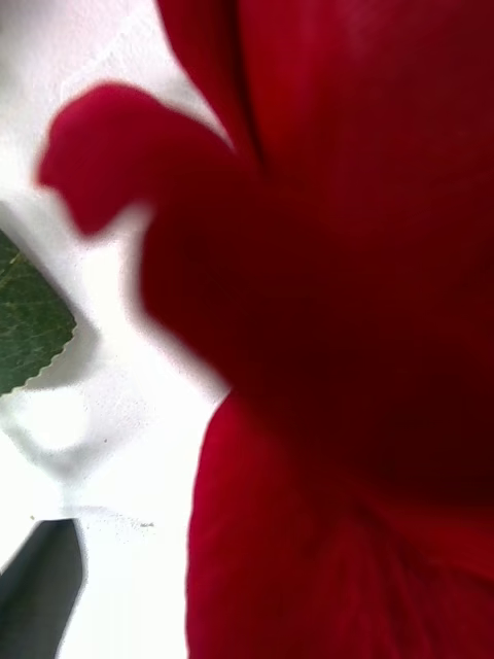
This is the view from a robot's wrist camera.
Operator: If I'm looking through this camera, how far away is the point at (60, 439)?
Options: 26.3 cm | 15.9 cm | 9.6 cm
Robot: 9.6 cm
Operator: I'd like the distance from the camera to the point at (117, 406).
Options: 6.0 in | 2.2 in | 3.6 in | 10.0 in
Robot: 3.6 in
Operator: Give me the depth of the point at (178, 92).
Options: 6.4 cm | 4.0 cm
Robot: 6.4 cm
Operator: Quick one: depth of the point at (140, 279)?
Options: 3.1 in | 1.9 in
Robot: 3.1 in
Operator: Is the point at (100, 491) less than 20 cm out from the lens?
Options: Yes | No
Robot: Yes
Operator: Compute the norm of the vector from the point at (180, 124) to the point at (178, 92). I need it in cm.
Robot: 0.8 cm.
